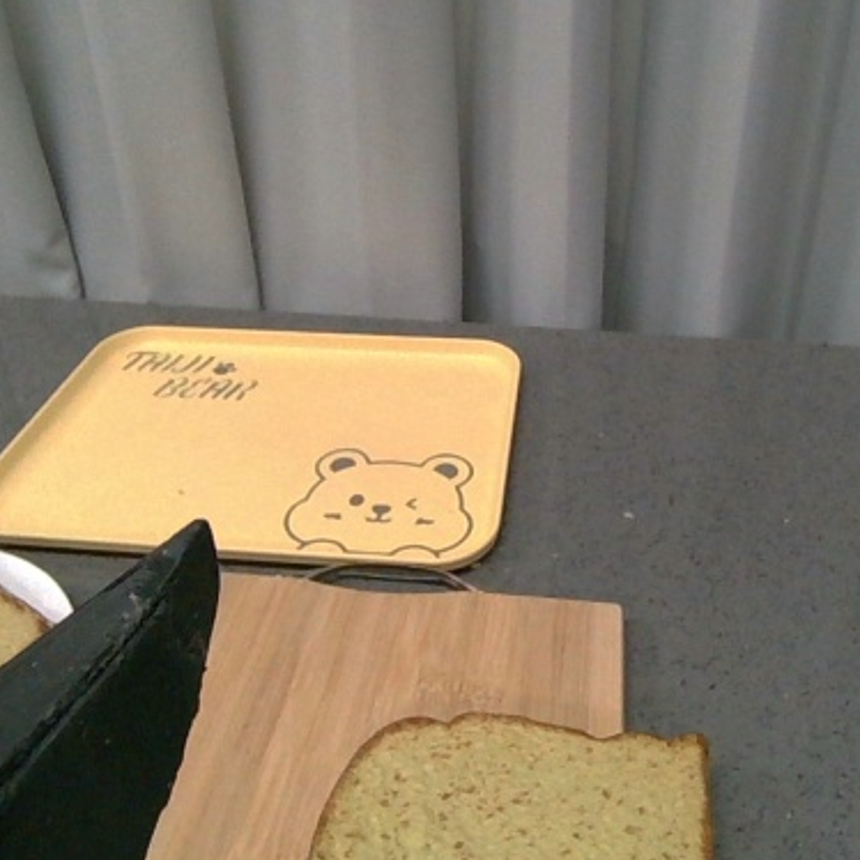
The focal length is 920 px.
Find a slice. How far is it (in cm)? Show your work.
Location: (479, 794)
Endpoints: (332, 796), (707, 796)
Size in pixels = 707 - 332 = 375 px
Real size ≈ 14.4 cm
Distance from the camera = focal length * real size / size in pixels = 920 * 14.4 / 375 = 35.3 cm
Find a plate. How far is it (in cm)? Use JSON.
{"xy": [44, 587], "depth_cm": 43.9}
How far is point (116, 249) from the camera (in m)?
0.732
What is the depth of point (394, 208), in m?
0.674
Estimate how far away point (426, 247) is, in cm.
69.7
